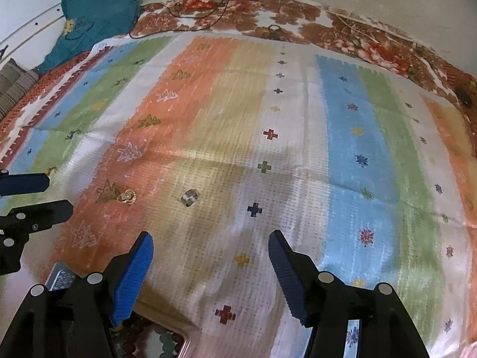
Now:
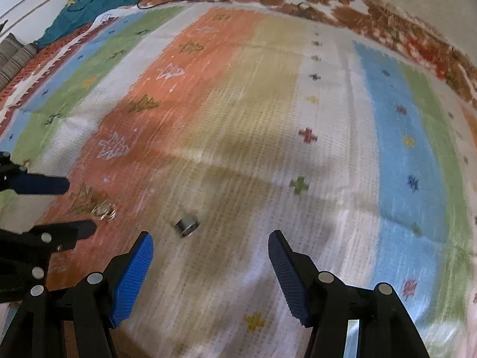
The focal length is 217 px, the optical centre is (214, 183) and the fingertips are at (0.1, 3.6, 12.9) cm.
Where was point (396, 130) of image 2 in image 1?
[345, 124]
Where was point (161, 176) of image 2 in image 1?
[168, 170]
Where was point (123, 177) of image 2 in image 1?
[140, 173]
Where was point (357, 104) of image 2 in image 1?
[311, 108]
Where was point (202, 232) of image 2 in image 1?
[200, 202]
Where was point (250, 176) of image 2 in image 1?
[230, 164]
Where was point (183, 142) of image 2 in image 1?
[182, 146]
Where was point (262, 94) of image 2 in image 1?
[237, 109]
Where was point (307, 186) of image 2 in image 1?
[270, 166]
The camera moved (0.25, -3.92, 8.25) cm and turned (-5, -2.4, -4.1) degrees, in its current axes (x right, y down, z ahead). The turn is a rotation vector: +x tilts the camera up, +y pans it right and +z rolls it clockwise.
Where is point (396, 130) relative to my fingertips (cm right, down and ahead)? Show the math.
In image 1: (345, 124)
Lens distortion: too large to triangulate
Depth ≈ 19.8 cm
Right of the camera ≈ 23.3 cm
Down from the camera ≈ -6.7 cm
From the fingertips = (right, down, depth) − fingertips = (23.3, -6.7, 19.8) − (0.1, 3.6, 12.9) = (23.2, -10.3, 6.9) cm
Between the fingers? no
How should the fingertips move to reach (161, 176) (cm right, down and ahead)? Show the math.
In image 1: (168, 170)
Lens distortion: small
With the camera's turn undone = (168, 170) rotated by (5, 2.4, 4.1) degrees = (179, 148)
Parallax in y = 148 − 176 = -28 px
Pixels from centre = 148 − 183 = -35 px
Depth = (focal length × move down − pixels from centre × move ahead) ÷ parallax = (217 × (-3.92) − (-35) × 8.25) ÷ (-28) = (-850.64 − (-288.75)) ÷ (-28) = -561.89 ÷ (-28) = 20.1 cm
Right of the camera = (x − centre x) × depth ÷ focal length = (161 − 214) × 20.1 ÷ 217 = -4.9 cm
Down from the camera = (y − centre y) × depth ÷ focal length = (176 − 183) × 20.1 ÷ 217 = -0.6 cm
From the fingertips = (right, down, depth) − fingertips = (-4.9, -0.6, 20.1) − (0.1, 3.6, 12.9) = (-5.0, -4.2, 7.2) cm
Between the fingers? no
